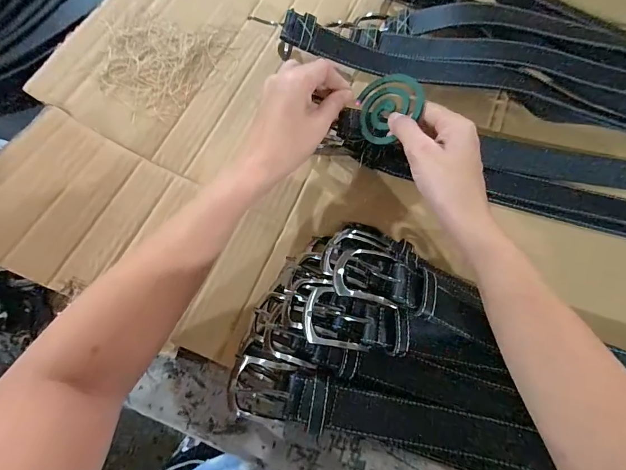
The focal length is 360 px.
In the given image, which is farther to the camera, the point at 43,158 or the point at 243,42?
the point at 243,42

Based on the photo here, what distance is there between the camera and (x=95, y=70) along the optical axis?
0.386 metres

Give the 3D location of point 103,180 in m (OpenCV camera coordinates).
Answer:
(-0.210, -0.056, 0.366)

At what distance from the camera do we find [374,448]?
1.052ft

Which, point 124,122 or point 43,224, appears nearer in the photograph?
point 43,224

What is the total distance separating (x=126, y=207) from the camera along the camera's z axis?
36.9 centimetres

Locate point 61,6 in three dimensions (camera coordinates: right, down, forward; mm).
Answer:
(-311, -285, 440)

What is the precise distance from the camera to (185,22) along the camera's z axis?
426 mm

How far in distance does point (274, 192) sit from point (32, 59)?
302mm

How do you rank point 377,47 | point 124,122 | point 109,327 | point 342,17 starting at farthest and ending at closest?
point 342,17 > point 377,47 > point 124,122 > point 109,327

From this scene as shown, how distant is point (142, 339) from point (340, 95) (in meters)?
0.265

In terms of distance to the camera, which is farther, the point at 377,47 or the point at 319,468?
the point at 377,47

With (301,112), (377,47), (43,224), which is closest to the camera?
(301,112)

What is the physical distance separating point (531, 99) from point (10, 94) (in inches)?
23.30

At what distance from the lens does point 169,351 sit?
358mm

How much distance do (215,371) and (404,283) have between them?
0.661 ft

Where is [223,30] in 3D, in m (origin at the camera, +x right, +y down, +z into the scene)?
(-0.112, -0.258, 0.436)

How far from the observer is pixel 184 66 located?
41.2 centimetres

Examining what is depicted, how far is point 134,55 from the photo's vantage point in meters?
0.397

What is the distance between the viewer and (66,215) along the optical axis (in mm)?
346

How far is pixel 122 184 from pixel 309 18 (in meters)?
0.273

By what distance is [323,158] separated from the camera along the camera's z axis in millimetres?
418

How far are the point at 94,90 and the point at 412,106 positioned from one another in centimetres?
33.3
